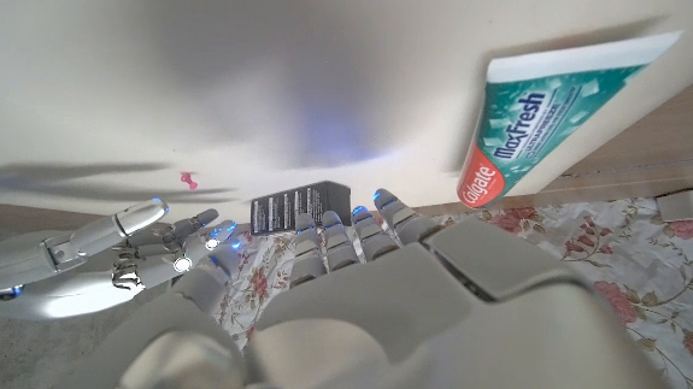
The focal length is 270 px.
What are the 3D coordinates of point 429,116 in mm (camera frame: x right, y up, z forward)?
(49, 42, 161)

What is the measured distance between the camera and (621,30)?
0.106 meters

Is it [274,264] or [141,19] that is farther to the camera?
[274,264]

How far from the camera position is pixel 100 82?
4.42 inches

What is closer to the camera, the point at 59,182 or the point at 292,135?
the point at 292,135

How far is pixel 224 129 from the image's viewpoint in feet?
0.533

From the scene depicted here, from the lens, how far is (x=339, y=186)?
0.961ft

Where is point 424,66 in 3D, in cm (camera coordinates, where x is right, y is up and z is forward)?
(3.4, 5.1, 11.8)

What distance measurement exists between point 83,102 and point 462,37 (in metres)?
0.172

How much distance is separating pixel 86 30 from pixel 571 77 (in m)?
0.184

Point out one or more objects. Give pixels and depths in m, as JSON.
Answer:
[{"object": "pin", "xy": [187, 181], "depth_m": 0.252}]

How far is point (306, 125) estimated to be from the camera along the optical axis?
16.4 cm

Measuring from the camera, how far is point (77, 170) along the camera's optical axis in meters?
0.215

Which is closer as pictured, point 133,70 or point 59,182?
point 133,70

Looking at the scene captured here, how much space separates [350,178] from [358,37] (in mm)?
180

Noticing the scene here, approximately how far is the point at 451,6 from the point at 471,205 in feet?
0.624

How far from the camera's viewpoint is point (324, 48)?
0.103m

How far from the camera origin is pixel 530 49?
0.368 ft
